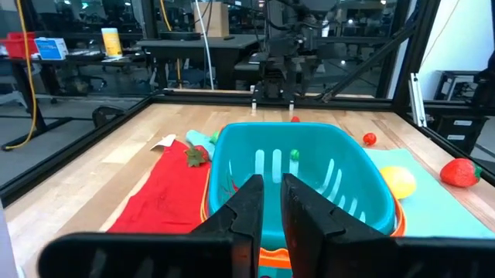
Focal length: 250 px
> Taking x to grow rightward, would the offset dx = x_centre - x_object for the small teal plastic basket seen at (x=334, y=166) be positive or negative?
Negative
> If this photo were flipped top-to-bottom, on which side would the red cloth seen at (x=162, y=208) appear, right or left?
Left
> Which vertical edge of the picture, left or right, is furthest from the small teal plastic basket seen at (x=334, y=166)?
Left
> Viewing the camera frame through a mirror by mistake, on which side of the gripper would the strawberry seen at (x=459, y=173) seem to be, left or right?
Left
